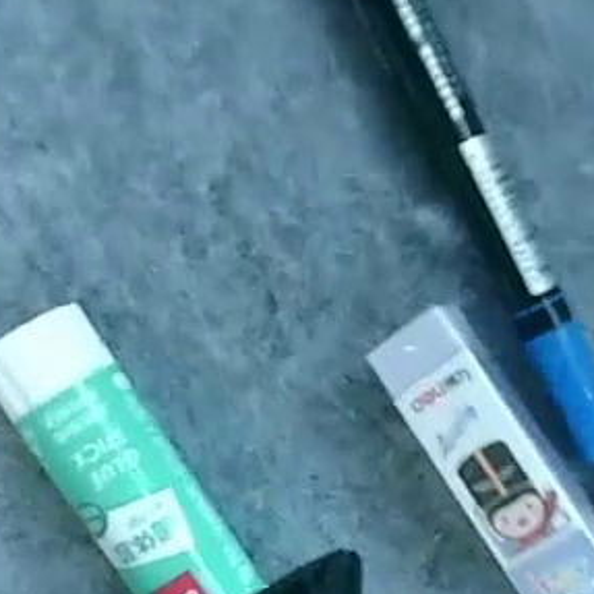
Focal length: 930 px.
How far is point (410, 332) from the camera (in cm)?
15.7
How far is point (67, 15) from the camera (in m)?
0.16
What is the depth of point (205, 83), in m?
0.16
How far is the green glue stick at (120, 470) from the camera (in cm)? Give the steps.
Real size ≈ 1.9 cm
Edge pixels: (70, 505), (167, 438)
Size in the image = √((167 − 70)² + (505 − 438)²) = 118 px
Depth = focal length × real size ÷ size in the image = 930 × 1.9 ÷ 118 = 15.0 cm
